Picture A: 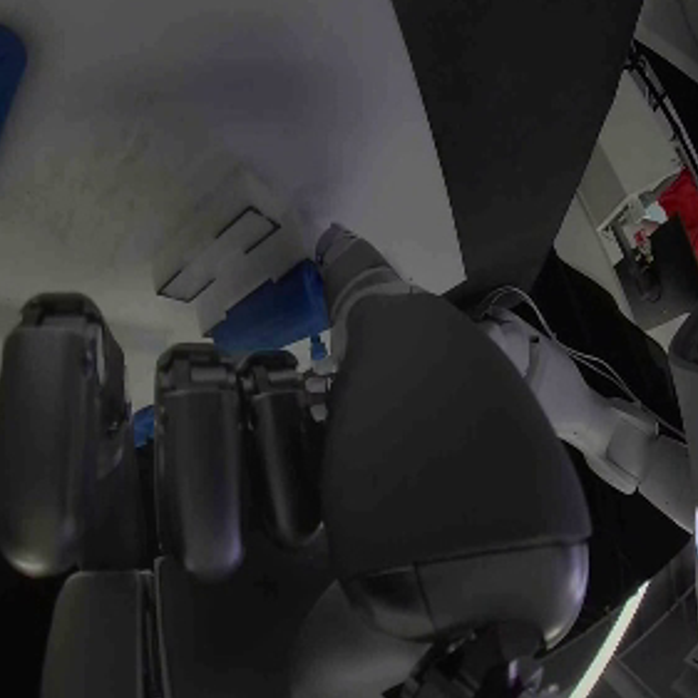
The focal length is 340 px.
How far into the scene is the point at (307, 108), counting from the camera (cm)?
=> about 9.6 cm
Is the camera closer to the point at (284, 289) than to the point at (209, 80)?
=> no
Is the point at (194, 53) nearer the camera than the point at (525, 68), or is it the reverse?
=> the point at (194, 53)
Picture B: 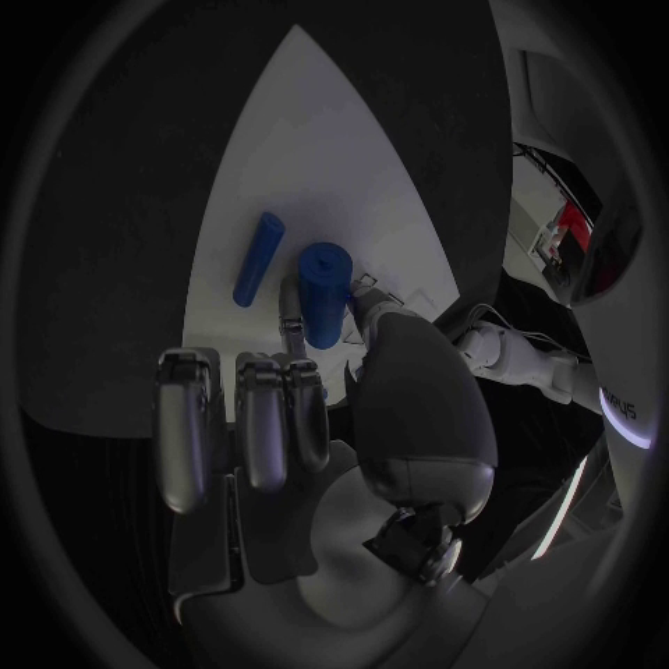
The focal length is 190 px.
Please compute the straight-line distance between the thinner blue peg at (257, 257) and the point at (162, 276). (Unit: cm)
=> about 6.9 cm
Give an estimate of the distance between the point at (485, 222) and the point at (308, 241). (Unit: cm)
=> about 24.3 cm
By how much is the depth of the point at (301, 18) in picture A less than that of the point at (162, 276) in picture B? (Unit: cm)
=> 2.1 cm
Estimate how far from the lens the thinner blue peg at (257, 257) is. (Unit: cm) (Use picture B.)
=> about 9.6 cm
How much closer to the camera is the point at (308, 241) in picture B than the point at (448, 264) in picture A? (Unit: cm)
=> 15.9 cm
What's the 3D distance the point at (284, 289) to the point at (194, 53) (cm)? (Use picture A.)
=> about 8.5 cm
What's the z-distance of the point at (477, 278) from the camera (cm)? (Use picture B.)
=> about 30.1 cm
